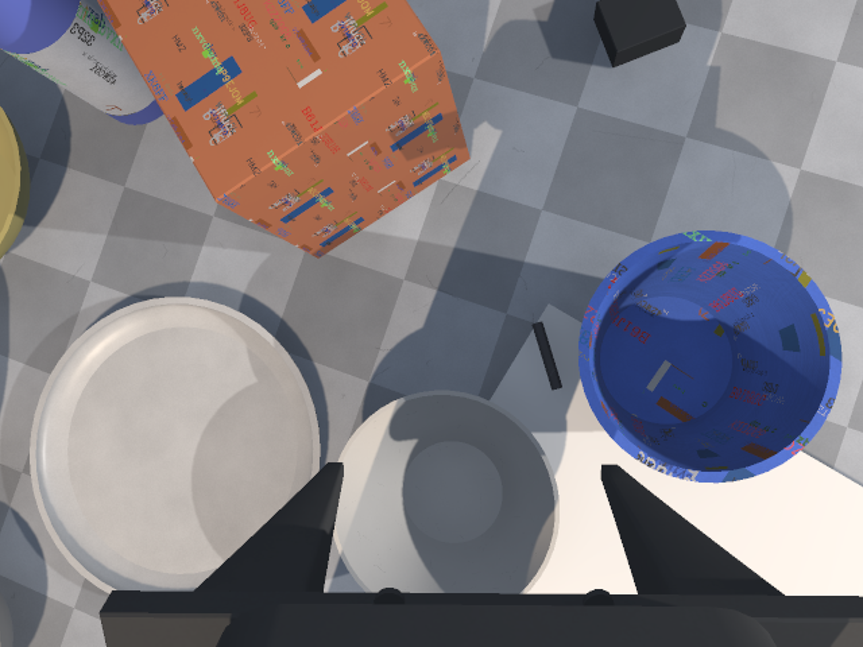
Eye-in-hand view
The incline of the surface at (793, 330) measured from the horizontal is 82 deg.
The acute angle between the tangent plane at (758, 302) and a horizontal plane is 81 deg.
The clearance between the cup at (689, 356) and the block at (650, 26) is 11.5 cm.
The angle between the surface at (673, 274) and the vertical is 9 deg.
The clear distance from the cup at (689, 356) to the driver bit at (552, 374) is 1.6 cm.
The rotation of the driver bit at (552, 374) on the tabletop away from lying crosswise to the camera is 74 deg.
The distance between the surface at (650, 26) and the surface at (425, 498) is 26.2 cm.
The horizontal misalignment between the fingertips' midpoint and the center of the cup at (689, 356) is 8.6 cm.
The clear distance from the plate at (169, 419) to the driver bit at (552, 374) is 12.0 cm.
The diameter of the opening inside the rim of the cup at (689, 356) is 8.7 cm.
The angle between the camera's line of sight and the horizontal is 81 deg.
